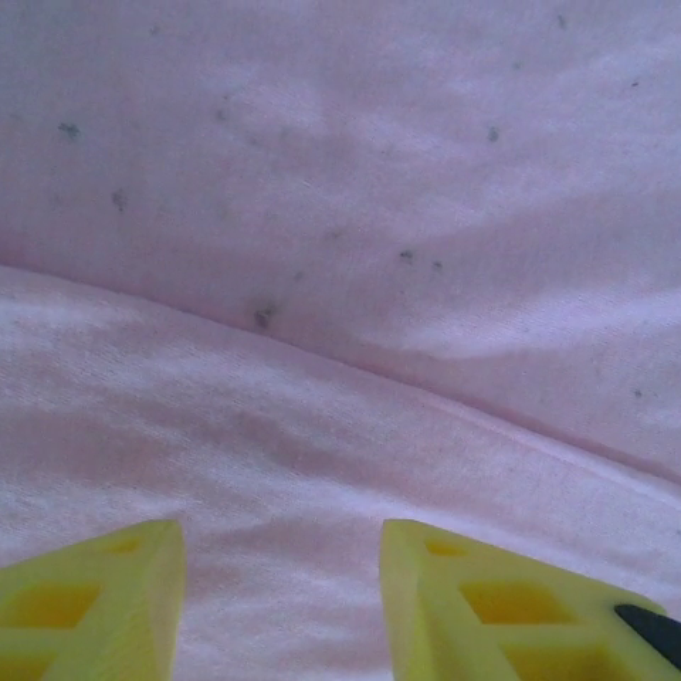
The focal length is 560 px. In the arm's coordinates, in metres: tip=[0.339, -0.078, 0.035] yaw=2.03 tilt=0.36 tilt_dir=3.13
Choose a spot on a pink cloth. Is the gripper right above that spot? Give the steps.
Pink cloth: at (388, 251)
Where the gripper would land: (263, 500)
Offset right in the picture ≈ 0.024 m
Offset up in the picture ≈ 0.049 m
Picture right, in the arm's axes = (cos(yaw), sin(yaw)) = (cos(2.03), sin(2.03)) = (-0.443, 0.896)
Picture up, in the arm's axes = (-sin(yaw), cos(yaw)) = (-0.896, -0.443)
Move = offset right × picture right + offset up × picture up = 0.024 × (-0.443, 0.896) + 0.049 × (-0.896, -0.443) = (-0.055, 0.000) m
New position = tip + move = (0.339, -0.078) + (-0.055, 0.000) = (0.284, -0.078) m
Length of the move = √((-0.055)² + 0.000²) = 0.055 m
Lined up (within 0.02 m)? 0.055 ≥ 0.02, so no
